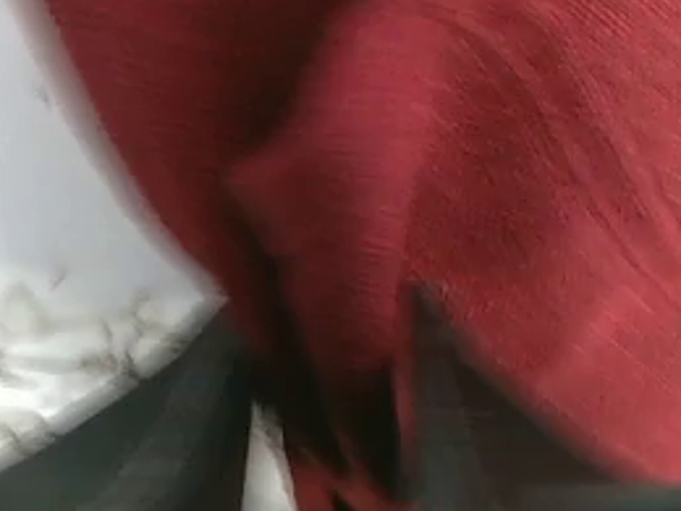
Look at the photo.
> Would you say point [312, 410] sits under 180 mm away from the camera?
Yep
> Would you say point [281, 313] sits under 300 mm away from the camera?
Yep
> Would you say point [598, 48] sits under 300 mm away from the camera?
Yep
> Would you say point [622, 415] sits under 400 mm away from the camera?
Yep
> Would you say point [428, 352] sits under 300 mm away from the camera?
Yep
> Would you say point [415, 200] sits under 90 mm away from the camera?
Nope
